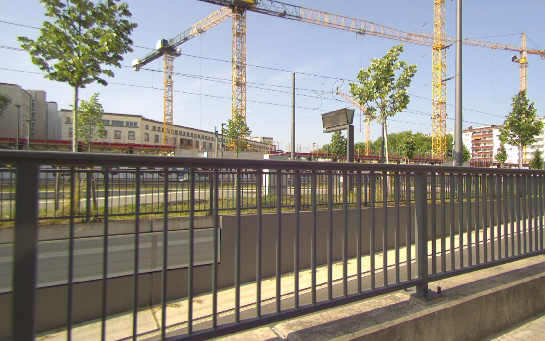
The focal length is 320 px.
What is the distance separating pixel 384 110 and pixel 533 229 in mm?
9199

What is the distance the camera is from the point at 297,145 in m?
51.6

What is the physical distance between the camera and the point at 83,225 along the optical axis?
6312mm

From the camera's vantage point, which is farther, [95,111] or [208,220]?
[95,111]

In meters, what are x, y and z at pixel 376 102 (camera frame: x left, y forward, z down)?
(-4.00, 12.10, -2.52)

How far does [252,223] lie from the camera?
787cm

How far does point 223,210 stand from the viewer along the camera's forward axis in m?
8.67

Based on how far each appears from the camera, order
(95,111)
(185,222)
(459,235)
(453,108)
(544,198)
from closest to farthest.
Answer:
(544,198) → (185,222) → (459,235) → (453,108) → (95,111)

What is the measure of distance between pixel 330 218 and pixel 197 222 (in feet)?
12.1

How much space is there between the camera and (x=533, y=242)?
11.2 ft

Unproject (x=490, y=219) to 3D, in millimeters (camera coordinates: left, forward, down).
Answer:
(-2151, 3052, 462)

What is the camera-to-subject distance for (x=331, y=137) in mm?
30910

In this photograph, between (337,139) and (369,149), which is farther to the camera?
(369,149)

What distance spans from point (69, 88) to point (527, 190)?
8568 mm

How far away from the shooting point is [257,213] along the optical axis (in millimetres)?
7923

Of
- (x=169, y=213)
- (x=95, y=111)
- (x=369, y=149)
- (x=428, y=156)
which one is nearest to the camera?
(x=169, y=213)

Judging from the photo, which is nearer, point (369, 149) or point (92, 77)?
point (92, 77)

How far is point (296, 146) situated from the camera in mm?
51539

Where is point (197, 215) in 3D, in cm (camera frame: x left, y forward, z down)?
(169, 741, 98)

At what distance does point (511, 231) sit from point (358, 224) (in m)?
6.36

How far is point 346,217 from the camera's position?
9243 mm

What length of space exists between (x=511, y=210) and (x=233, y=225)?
568 centimetres

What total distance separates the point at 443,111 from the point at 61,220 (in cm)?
8125
